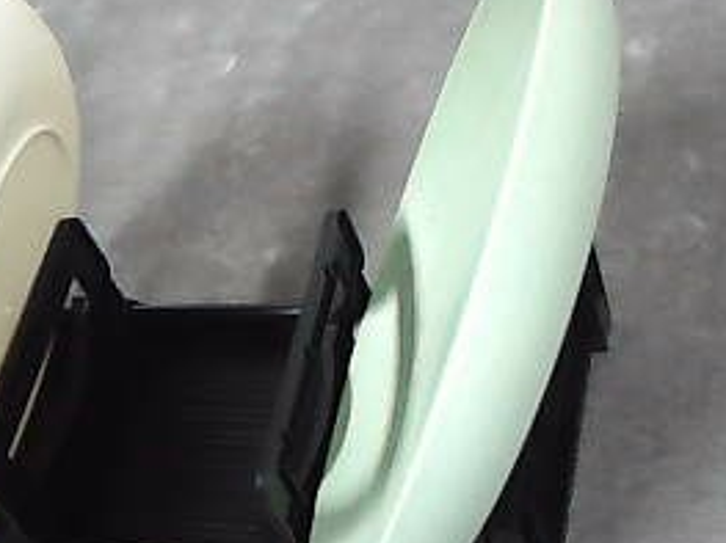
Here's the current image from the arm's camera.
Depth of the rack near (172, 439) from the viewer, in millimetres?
About 454 millimetres.

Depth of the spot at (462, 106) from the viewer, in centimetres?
About 40.0 centimetres.

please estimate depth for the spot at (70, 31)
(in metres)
About 0.632 metres.

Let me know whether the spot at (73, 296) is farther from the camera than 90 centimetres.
No.

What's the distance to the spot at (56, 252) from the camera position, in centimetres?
About 42.6 centimetres.

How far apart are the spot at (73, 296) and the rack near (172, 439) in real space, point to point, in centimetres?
About 7.6 centimetres.

